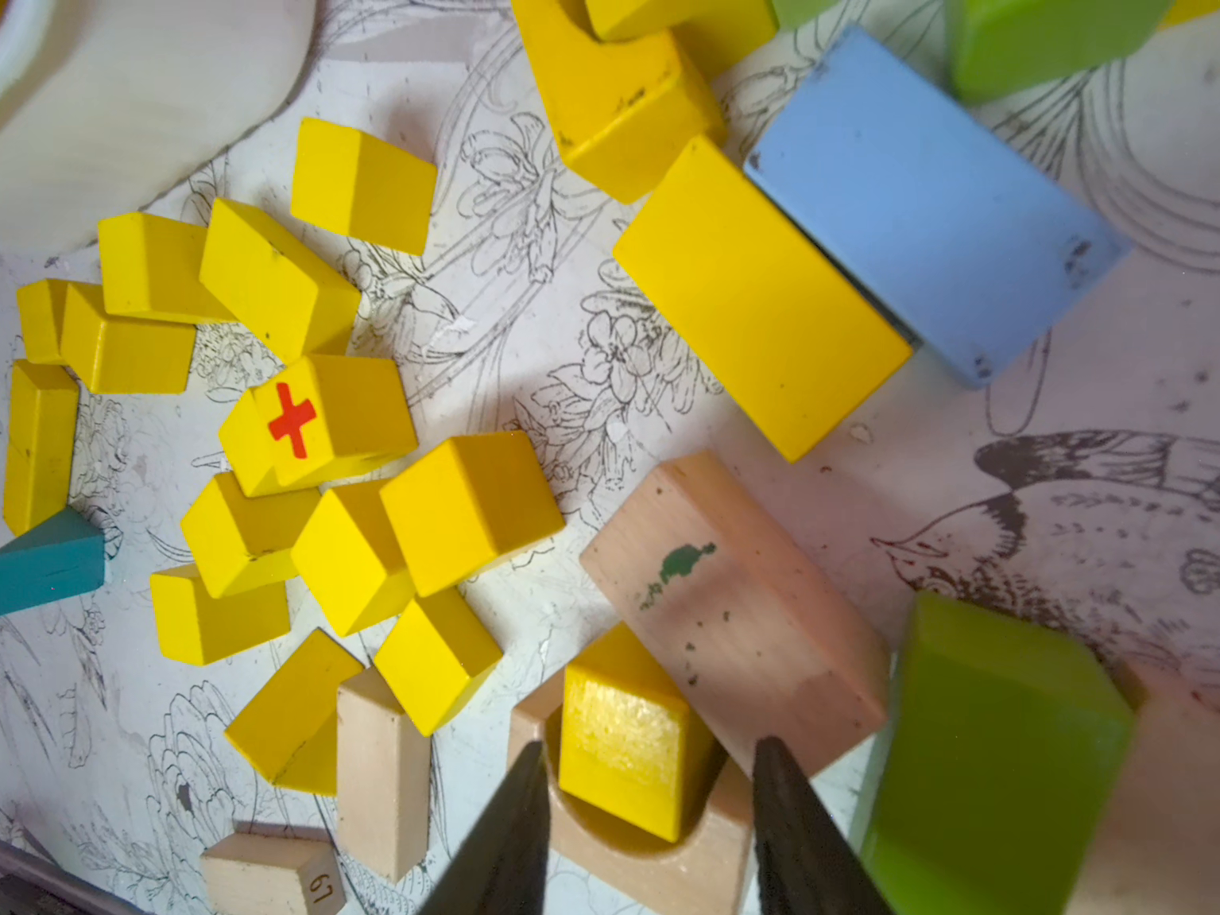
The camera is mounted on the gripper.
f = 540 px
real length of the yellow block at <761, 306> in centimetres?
6 cm

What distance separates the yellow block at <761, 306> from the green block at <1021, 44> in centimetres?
5 cm

